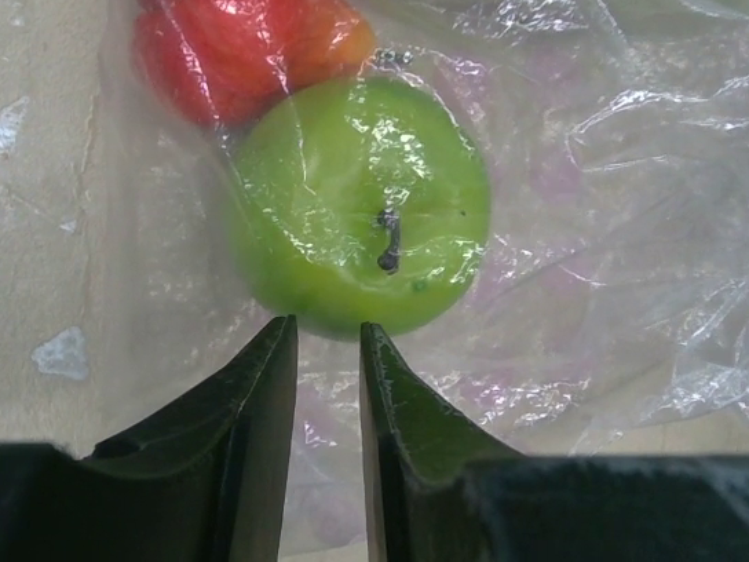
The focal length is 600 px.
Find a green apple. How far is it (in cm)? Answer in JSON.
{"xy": [360, 214], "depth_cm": 14.6}
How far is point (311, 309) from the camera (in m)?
0.146
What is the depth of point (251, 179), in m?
0.145
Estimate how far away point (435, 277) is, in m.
0.153
